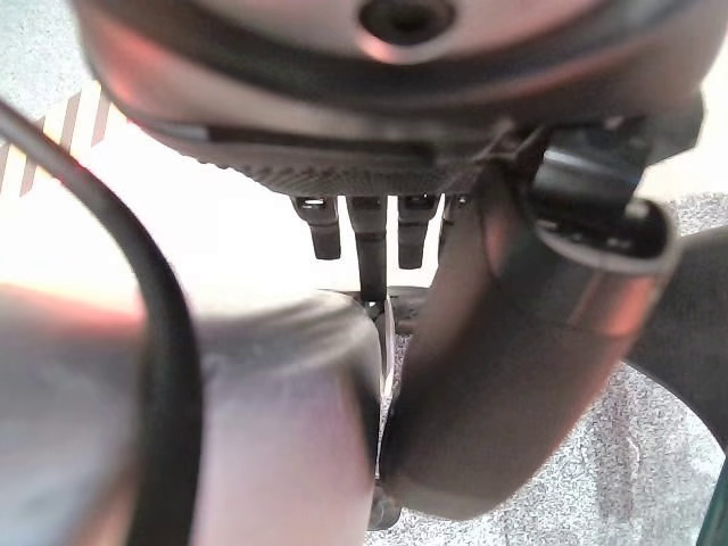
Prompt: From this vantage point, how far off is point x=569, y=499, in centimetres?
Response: 50.8 centimetres

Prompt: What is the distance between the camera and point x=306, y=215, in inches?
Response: 5.3 inches

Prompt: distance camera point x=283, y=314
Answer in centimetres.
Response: 8.7 centimetres

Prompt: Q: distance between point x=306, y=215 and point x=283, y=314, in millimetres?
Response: 59 millimetres

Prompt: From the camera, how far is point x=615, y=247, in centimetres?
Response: 5.6 centimetres

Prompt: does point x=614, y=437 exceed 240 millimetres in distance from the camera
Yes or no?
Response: Yes

